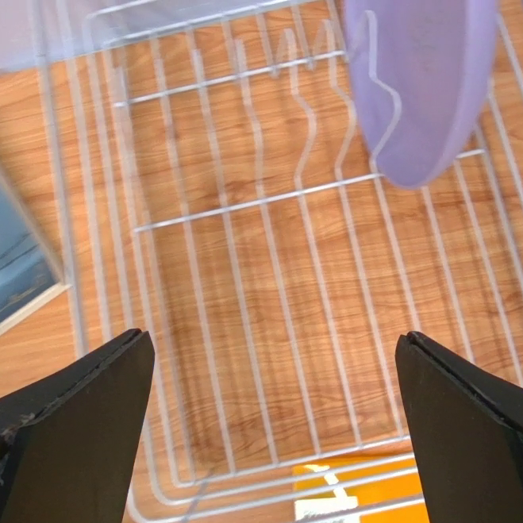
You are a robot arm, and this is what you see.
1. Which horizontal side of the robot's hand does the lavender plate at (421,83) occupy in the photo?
right
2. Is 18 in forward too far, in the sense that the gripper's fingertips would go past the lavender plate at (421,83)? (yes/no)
yes
